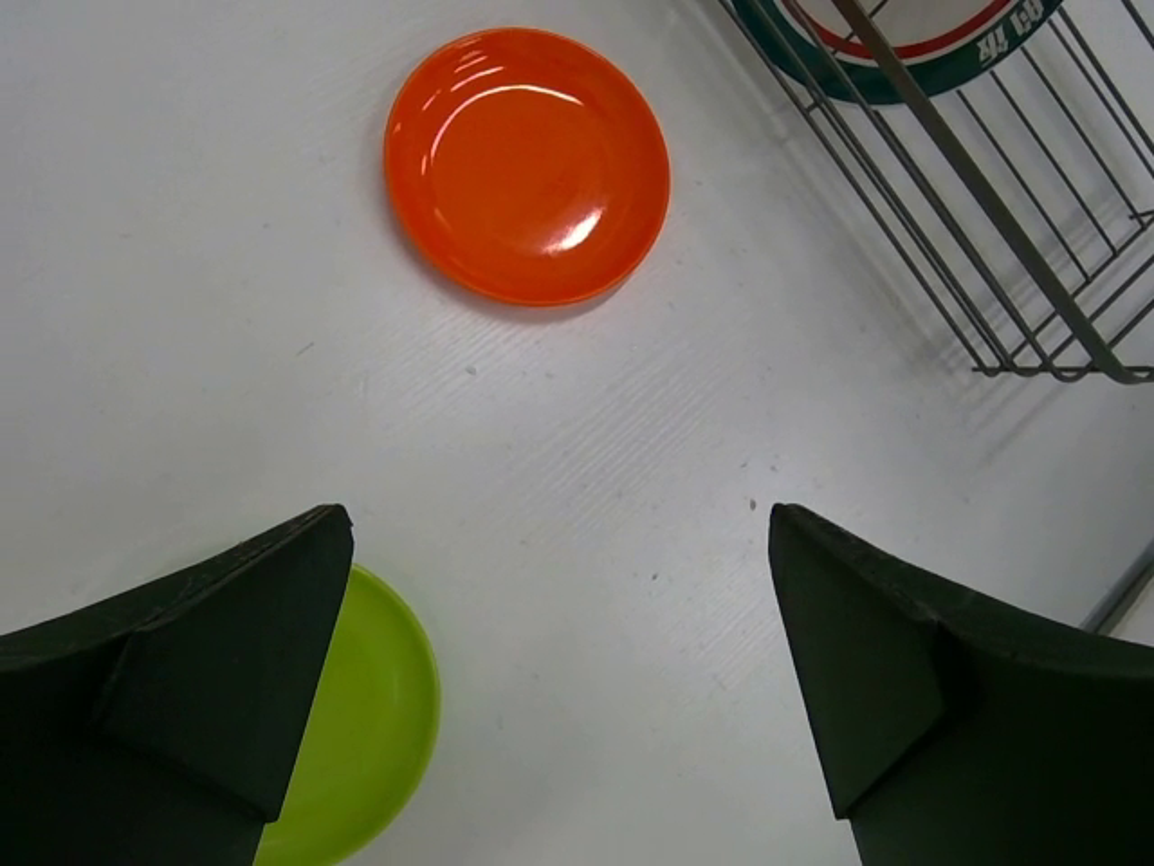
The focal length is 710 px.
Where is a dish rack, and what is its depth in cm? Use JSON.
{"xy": [1059, 215], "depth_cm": 46.0}
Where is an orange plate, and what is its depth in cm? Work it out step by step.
Pixel: (527, 161)
Edges: (384, 166), (668, 166)
Apparent size = 668 - 384 = 284 px
Real size ~ 15.0 cm
Depth = focal length * real size / apparent size = 710 * 15.0 / 284 = 37.5 cm
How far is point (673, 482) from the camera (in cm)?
38.8
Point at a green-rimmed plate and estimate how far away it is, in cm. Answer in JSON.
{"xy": [947, 40], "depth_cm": 34.5}
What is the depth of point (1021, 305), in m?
0.451
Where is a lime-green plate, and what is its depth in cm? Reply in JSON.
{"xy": [370, 735], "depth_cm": 33.7}
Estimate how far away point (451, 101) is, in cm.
36.8
